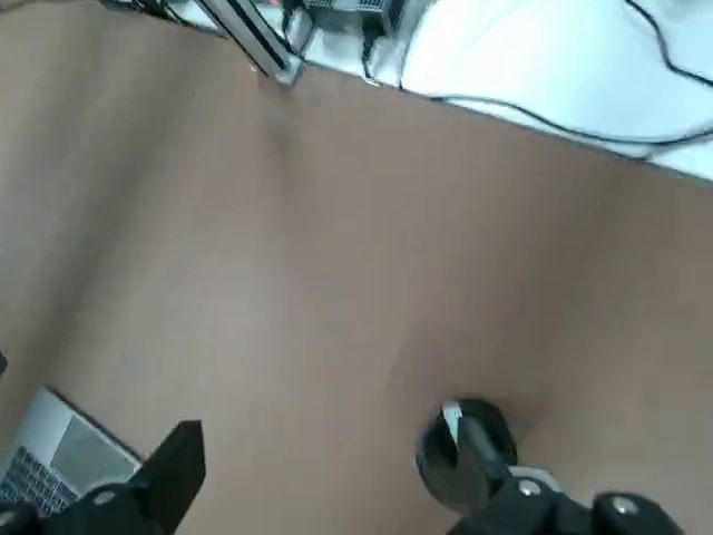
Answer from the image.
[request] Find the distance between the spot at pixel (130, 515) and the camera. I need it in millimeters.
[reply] 86 mm
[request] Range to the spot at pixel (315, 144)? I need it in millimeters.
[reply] 586 mm
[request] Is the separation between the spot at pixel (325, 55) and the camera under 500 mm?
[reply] no
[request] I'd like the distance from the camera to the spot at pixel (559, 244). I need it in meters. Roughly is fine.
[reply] 0.47 m
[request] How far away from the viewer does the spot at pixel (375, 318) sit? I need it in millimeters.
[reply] 523 mm
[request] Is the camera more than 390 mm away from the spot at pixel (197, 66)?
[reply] yes
